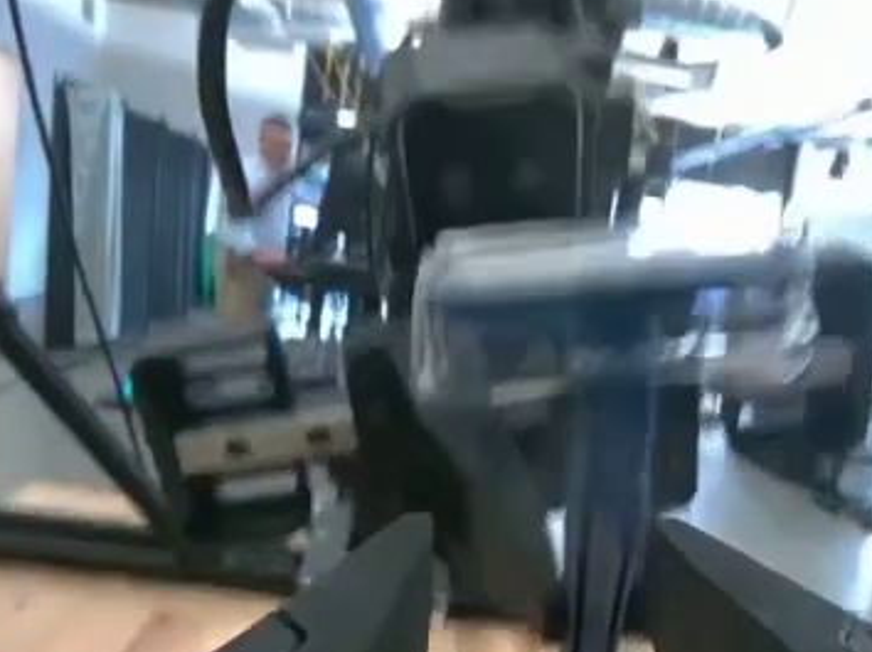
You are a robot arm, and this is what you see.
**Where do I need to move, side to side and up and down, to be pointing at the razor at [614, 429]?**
6 mm right and 18 mm up.

